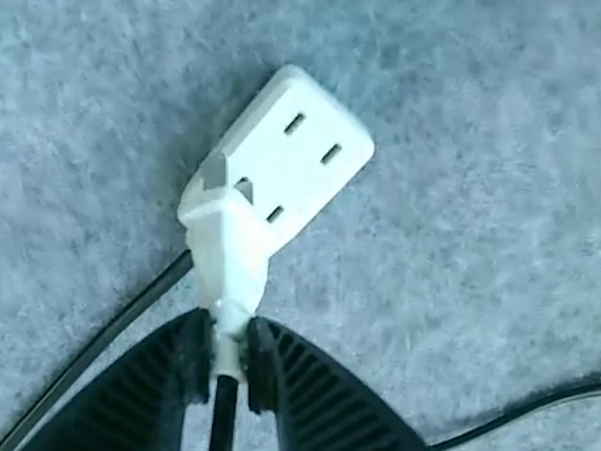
Work out how far the outlet socket at (279, 167) is from the camera's viewpoint. A rough figure will do. Write numbers in words. -> Fifteen centimetres.
Can you tell how far the point at (169, 276) is from the camera? A rough figure will do. Write numbers in words. -> Seventeen centimetres.
Report the point-to-point distance between the outlet socket at (279, 167) and the point at (169, 276). A rough figure will do. Write numbers in words. -> Five centimetres.
I want to know how far the point at (242, 348) is from the point at (294, 306). A rough figure will do. Write numbers in words. -> Six centimetres.
